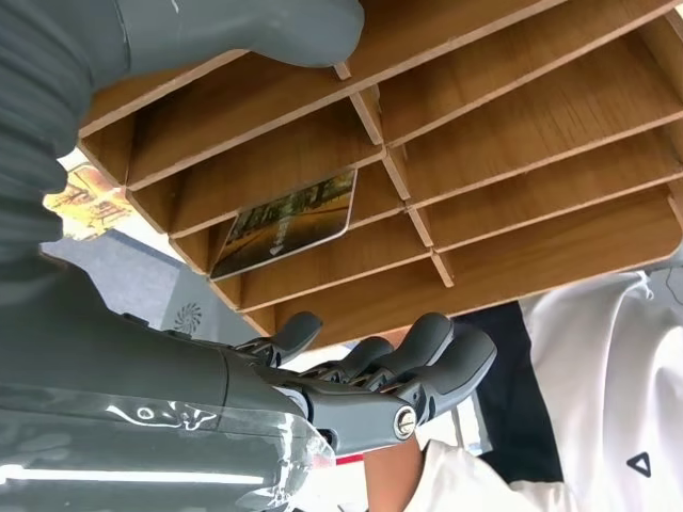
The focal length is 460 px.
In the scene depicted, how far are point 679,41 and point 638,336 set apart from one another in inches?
24.58

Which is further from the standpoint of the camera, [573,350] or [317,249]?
[573,350]

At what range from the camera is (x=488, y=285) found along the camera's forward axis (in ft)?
0.652

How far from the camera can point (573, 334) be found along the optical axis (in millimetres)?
633

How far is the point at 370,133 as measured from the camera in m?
0.157

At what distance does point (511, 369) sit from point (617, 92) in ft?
1.877

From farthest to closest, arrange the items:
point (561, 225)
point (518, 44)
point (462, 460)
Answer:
point (462, 460) > point (561, 225) > point (518, 44)

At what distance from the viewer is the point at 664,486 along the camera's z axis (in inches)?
20.88

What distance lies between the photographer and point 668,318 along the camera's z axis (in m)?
0.658

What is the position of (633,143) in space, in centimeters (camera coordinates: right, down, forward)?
(10.9, -4.2, 16.5)

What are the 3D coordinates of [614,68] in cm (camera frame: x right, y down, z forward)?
(9.6, -6.6, 15.6)

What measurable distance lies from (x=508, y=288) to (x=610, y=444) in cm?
49.6

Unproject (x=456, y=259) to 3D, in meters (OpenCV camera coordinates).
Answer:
(0.053, 0.002, 0.209)

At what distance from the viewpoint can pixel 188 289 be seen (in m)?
1.209

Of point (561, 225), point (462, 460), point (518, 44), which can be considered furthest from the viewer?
point (462, 460)

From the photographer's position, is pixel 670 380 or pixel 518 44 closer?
pixel 518 44

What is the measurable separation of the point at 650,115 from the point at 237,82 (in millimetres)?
144

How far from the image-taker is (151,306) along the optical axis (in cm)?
231.9

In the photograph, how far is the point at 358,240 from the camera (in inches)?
8.10

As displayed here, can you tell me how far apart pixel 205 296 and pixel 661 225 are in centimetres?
109.4

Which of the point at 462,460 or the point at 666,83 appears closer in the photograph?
the point at 666,83

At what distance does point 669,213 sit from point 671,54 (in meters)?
0.066

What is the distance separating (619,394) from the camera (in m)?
0.583
